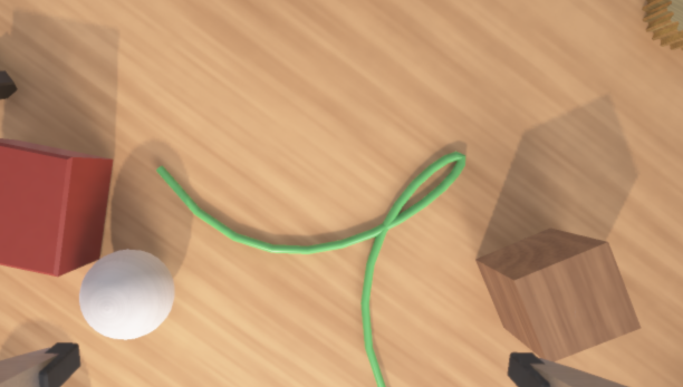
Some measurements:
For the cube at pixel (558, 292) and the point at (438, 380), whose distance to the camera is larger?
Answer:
the point at (438, 380)
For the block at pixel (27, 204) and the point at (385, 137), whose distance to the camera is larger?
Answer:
the point at (385, 137)
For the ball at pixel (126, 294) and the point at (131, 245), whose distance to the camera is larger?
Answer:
the point at (131, 245)
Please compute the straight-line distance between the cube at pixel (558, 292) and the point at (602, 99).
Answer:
3.7 in
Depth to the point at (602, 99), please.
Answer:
7.9 in
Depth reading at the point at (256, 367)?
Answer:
7.7 in
